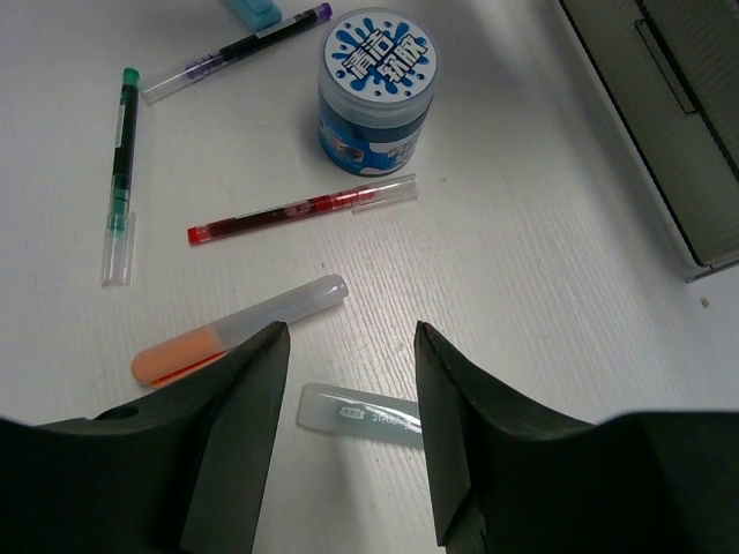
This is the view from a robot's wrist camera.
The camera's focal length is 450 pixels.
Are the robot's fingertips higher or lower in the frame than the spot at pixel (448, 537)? higher
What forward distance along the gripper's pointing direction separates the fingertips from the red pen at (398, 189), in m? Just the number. 0.143
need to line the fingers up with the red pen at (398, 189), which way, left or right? right
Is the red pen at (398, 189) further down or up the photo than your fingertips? up
